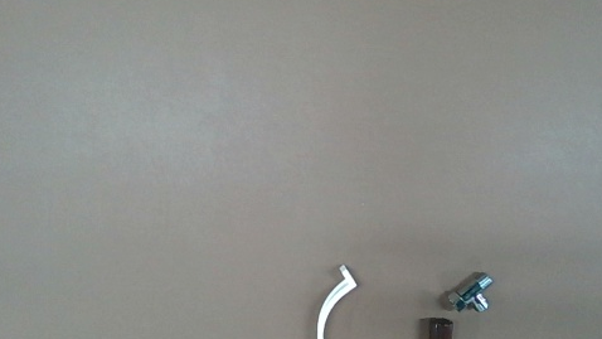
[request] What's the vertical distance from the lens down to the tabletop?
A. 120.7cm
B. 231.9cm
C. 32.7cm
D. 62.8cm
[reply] D.
